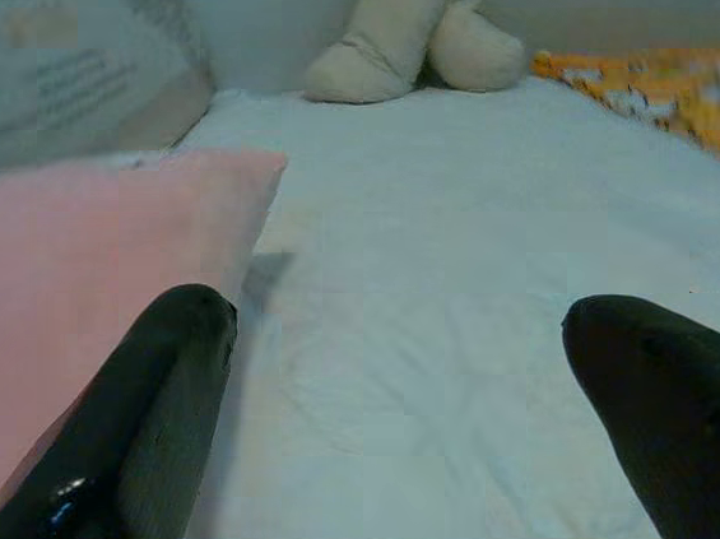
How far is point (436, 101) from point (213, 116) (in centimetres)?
43.3

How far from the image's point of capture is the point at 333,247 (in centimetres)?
52.1

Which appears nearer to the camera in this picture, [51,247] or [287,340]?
[51,247]

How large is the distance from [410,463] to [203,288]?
0.228 metres

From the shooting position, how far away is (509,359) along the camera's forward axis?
1.178ft

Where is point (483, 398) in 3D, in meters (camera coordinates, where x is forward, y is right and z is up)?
(0.330, 0.079, -0.082)

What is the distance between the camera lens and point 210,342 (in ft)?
0.297

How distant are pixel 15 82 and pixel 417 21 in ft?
2.393

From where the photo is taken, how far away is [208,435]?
0.089 m

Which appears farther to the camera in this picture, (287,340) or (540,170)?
(540,170)

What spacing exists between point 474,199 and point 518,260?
146mm

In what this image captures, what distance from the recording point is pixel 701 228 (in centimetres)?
50.4

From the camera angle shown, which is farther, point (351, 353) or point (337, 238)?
point (337, 238)

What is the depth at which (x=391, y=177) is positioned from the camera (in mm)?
673

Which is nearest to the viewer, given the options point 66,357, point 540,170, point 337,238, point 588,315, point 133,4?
point 588,315

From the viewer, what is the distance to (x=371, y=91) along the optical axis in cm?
103.8

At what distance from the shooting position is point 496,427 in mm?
309

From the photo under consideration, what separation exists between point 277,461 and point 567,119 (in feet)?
2.520

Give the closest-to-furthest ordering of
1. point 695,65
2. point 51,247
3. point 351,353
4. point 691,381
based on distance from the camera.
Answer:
point 691,381 → point 51,247 → point 351,353 → point 695,65

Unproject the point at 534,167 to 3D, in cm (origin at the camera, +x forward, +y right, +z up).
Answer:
(67.8, 22.9, 13.3)

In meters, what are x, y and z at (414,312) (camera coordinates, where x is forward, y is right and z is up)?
(0.415, 0.044, -0.035)

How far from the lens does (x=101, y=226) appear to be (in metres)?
0.304

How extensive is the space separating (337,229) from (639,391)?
1.585ft
